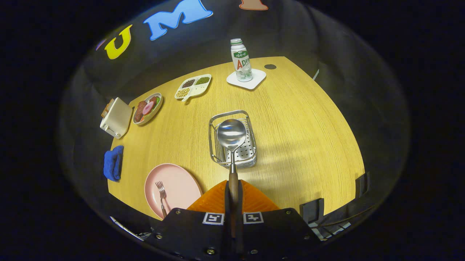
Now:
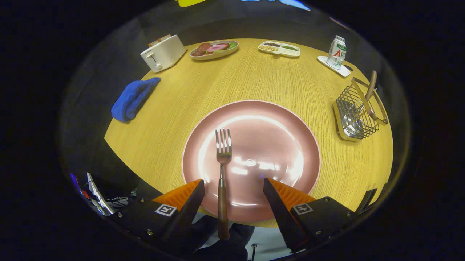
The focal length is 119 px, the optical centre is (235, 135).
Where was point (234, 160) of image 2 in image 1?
[169, 197]
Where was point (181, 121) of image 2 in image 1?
[143, 179]
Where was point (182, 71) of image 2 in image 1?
[134, 136]
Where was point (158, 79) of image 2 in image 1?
[122, 147]
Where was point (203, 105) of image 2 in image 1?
[148, 166]
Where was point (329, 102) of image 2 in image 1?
hidden
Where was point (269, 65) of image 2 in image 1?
[181, 117]
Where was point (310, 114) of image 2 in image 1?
[204, 157]
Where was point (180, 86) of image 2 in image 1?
[135, 152]
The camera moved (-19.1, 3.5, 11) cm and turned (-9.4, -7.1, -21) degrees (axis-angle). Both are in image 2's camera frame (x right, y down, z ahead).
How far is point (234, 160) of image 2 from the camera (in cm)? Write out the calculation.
Match in image 1: (169, 197)
Lens distortion: too large to triangulate
Estimated depth ≈ 17.3 cm
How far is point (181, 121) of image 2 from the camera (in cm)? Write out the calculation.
Match in image 1: (143, 179)
Lens distortion: too large to triangulate
Estimated depth ≈ 22.5 cm
